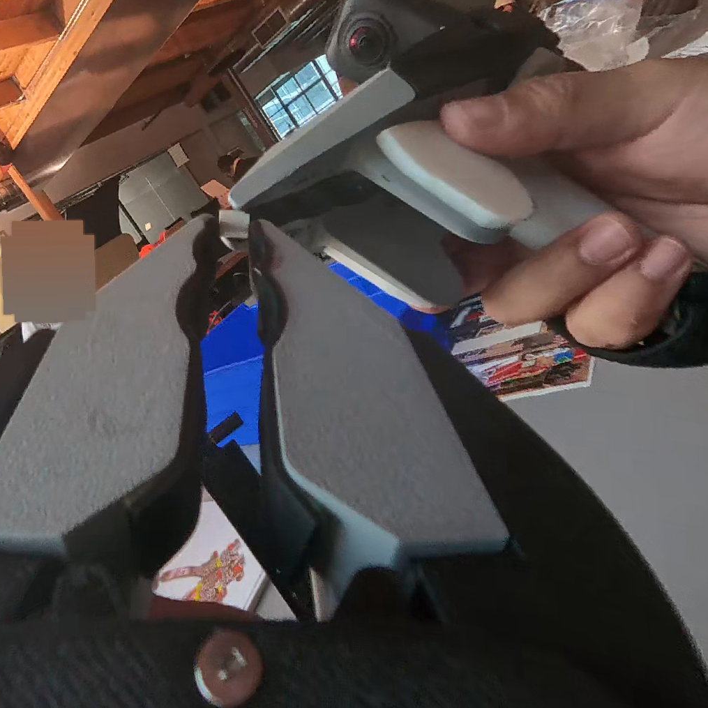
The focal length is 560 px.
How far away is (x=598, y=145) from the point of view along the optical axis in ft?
0.594

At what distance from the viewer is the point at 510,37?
17.9 centimetres

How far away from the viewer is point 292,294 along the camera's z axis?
4.05 inches

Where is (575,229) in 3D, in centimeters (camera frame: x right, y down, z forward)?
(6.5, -4.1, 18.8)

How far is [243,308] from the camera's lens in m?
0.784

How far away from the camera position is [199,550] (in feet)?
1.590

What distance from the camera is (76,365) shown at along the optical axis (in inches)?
3.19

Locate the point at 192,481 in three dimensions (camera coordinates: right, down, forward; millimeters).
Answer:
(-23, 17, 75)

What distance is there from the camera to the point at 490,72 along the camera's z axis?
0.595 ft

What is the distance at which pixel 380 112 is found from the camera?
15.4 centimetres

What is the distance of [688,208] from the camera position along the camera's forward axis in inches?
7.74
